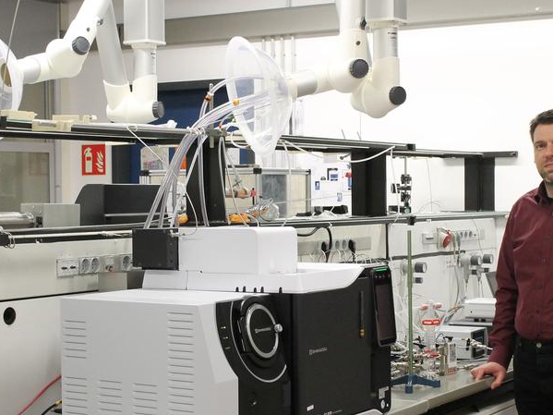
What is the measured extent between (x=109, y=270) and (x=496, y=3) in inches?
106

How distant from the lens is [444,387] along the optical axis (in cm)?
293

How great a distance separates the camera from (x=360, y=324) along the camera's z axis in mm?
2381

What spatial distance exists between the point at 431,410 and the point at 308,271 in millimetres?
860

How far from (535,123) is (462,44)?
1.97 meters

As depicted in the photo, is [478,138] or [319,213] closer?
[319,213]

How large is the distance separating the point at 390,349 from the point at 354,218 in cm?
87

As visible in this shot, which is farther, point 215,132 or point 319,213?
point 319,213

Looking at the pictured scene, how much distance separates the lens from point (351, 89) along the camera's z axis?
2.89 meters

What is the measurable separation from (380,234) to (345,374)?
1.30 meters

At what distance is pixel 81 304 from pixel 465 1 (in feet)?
9.95

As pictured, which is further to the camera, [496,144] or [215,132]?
[496,144]

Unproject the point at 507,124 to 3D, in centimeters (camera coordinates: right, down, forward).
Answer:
(117, -42, 461)

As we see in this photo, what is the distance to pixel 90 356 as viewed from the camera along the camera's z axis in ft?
7.05

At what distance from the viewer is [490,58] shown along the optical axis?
465cm

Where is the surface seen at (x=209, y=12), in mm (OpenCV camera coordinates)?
(-424, -1228, 5791)

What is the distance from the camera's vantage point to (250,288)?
2187 mm

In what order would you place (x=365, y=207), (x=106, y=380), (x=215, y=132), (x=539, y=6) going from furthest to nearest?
1. (x=539, y=6)
2. (x=365, y=207)
3. (x=215, y=132)
4. (x=106, y=380)

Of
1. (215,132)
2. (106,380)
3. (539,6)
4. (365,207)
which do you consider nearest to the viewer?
(106,380)

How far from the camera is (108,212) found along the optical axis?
3.08 meters

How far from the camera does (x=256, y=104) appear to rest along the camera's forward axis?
7.45 ft

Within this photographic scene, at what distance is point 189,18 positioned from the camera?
5.48m

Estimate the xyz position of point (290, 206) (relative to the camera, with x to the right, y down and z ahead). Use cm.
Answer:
(6, 0, 380)
